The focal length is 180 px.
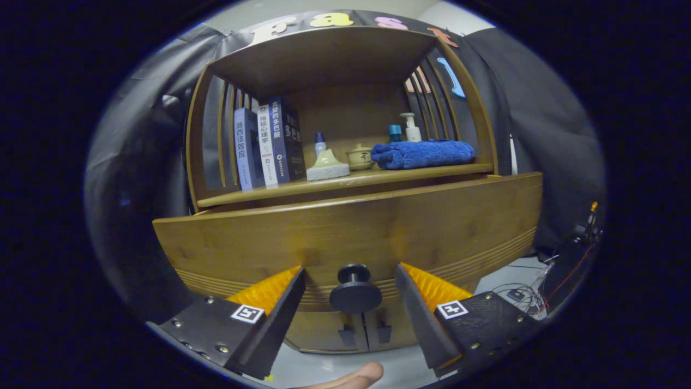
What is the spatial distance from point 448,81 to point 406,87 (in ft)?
0.947

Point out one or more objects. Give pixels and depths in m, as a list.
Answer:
- countertop (346,184): 0.241 m
- folded blue towel (422,153): 0.274 m
- ceramic lidded cup (361,157): 0.481 m
- small stone-based ornament (326,166): 0.285 m

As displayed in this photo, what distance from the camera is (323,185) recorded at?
0.243m

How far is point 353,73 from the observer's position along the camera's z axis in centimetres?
47.5

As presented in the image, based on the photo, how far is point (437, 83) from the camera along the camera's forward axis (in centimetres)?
36.0

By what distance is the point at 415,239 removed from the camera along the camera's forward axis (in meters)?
0.147

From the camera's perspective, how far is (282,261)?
14.7 centimetres

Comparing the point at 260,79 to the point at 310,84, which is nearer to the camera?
the point at 260,79

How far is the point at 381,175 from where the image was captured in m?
0.242

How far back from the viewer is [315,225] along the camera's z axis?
14.3cm

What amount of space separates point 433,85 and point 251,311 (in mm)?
585

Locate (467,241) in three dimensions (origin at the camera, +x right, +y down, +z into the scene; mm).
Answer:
(129, 55, 150)

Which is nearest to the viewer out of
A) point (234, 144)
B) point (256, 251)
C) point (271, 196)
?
point (256, 251)

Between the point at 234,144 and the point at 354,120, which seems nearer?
the point at 234,144

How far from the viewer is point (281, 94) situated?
21.52 inches

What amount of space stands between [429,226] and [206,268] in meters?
0.257

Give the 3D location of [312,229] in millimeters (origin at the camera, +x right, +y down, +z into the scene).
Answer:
(-28, 34, 144)

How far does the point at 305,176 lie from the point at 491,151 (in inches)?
21.09
